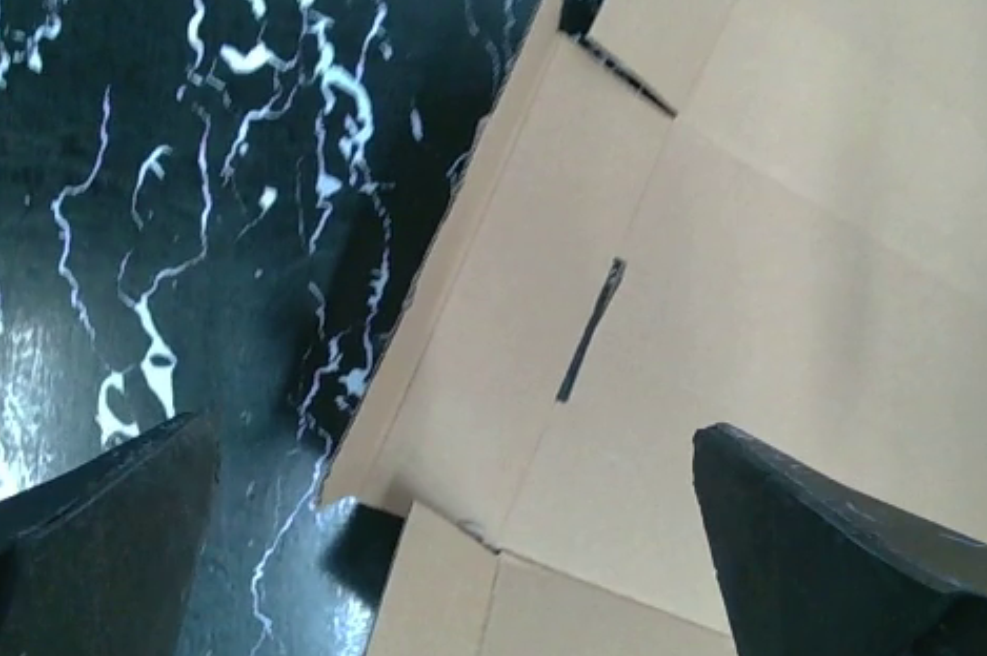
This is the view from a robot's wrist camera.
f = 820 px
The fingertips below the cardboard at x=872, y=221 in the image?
Yes.
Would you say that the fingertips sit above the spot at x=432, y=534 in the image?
Yes.
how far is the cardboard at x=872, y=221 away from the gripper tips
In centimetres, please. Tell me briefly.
About 27.5 cm.
